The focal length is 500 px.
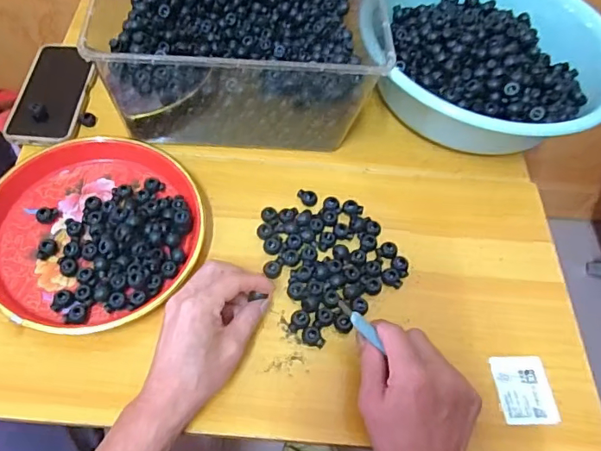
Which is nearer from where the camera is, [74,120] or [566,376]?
[566,376]

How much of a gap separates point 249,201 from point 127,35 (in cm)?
22.6

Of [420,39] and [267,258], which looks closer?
[267,258]

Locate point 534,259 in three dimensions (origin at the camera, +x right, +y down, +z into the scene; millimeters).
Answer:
(239, 35, 547)

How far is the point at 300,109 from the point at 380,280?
0.194 m

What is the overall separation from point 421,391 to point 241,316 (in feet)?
0.511

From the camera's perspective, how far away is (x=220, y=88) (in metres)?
0.492

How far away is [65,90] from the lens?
56.8 centimetres

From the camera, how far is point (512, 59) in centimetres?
56.1

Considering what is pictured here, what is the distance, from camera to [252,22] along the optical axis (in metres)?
0.624

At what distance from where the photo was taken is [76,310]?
441 mm

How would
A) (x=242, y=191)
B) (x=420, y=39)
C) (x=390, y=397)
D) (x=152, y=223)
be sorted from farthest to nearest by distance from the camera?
(x=420, y=39)
(x=242, y=191)
(x=152, y=223)
(x=390, y=397)

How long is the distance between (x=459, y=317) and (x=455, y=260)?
2.38 inches

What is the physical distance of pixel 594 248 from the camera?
3.572 feet

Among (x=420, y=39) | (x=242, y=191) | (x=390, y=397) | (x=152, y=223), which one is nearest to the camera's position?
(x=390, y=397)

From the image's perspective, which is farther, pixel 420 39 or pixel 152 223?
pixel 420 39

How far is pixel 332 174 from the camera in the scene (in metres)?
0.571

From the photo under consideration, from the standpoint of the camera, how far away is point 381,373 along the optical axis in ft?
1.375

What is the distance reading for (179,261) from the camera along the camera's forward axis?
0.477 m

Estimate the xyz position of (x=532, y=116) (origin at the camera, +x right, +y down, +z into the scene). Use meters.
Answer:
(0.240, -0.116, 0.549)

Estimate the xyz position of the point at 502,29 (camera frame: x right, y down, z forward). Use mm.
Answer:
(220, -218, 570)

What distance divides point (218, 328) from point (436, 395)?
0.573 feet

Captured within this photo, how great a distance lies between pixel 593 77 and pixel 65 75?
0.620 m
